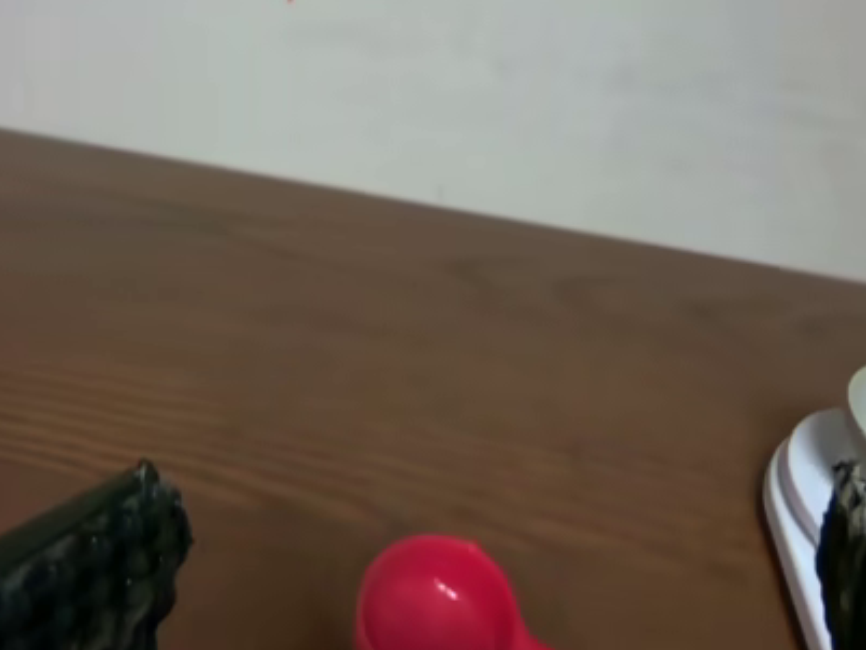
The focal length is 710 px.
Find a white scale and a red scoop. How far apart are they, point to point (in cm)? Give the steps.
White scale: pixel (797, 486), depth ≈ 35.5 cm
Red scoop: pixel (439, 605), depth ≈ 29.5 cm
Offset across the image ≈ 17.9 cm
Depth offset = 35.5 - 29.5 = 6.0 cm
Total distance = sqrt(offset across the image^2 + depth offset^2) = sqrt(17.9^2 + 6.0^2) = 18.9 cm
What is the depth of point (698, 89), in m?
0.573
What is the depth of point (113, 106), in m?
0.604
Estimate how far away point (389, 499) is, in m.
0.350
